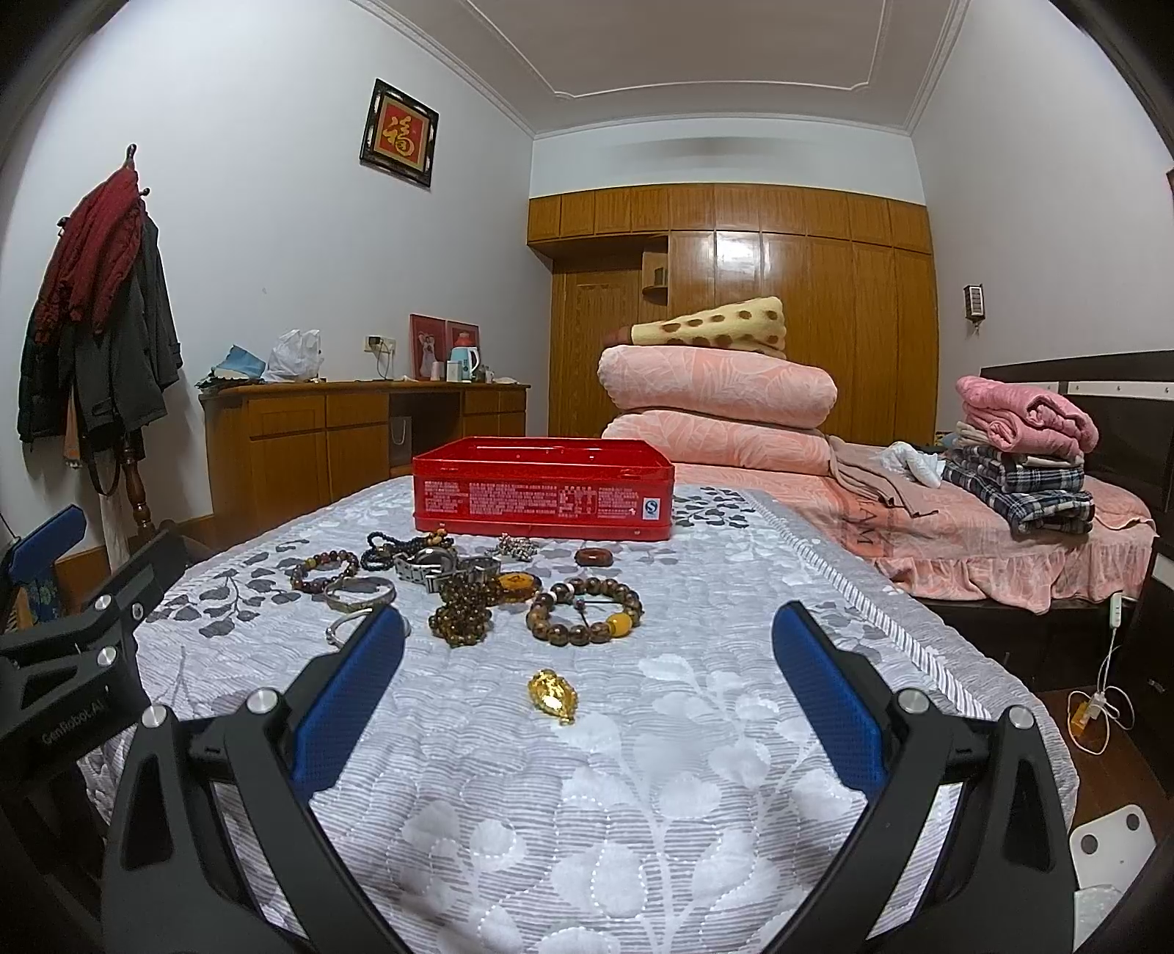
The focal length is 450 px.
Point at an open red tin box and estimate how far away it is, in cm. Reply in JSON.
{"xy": [543, 487], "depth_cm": 39.7}
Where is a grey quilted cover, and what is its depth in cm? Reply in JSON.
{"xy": [660, 843], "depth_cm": 10.5}
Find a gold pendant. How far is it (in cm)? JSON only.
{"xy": [551, 696], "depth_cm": 17.5}
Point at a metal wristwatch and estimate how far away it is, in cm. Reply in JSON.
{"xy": [439, 567], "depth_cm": 28.8}
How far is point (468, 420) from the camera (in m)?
2.550
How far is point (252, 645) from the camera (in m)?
0.182
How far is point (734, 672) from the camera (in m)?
0.198
